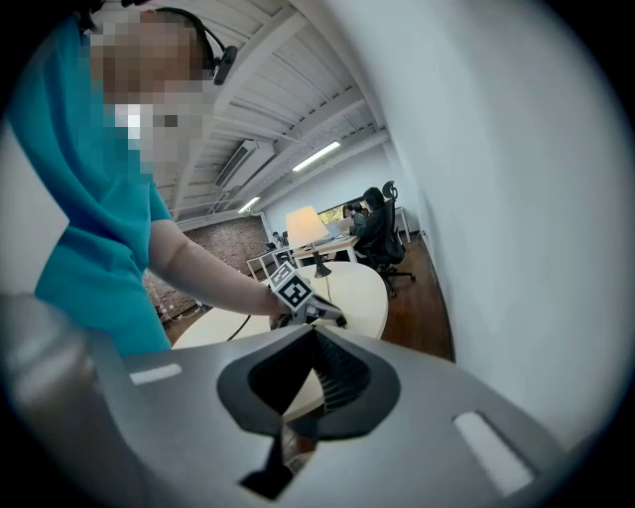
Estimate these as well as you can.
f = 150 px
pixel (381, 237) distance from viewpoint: 65 in
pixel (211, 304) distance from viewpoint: 10 in
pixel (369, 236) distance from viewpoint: 66 in
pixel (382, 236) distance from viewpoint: 65 in
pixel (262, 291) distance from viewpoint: 12 in
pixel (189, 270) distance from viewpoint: 9 in
